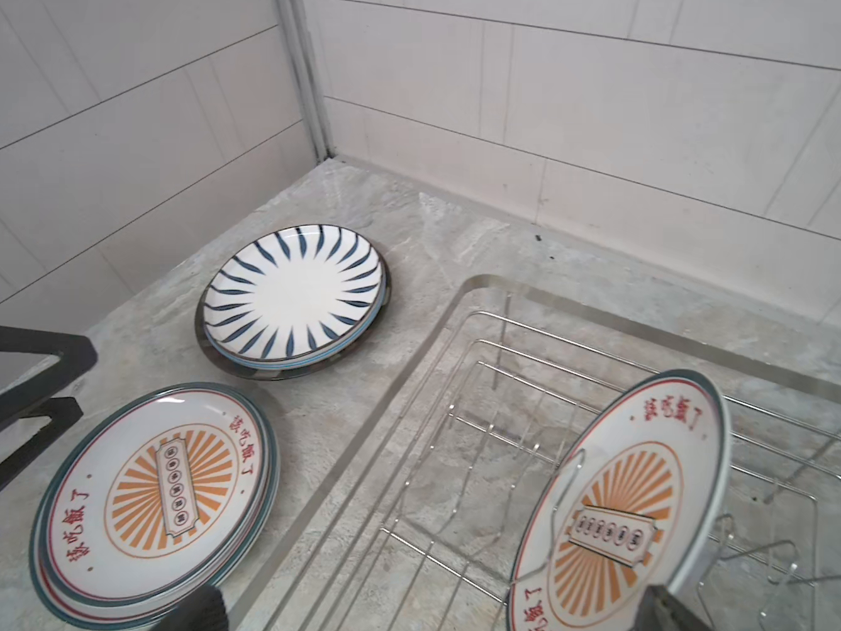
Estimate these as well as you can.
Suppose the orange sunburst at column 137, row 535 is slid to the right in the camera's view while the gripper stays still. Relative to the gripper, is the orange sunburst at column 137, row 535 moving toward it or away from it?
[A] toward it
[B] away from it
A
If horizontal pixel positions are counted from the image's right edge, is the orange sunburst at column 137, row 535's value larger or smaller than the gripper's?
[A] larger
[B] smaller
A
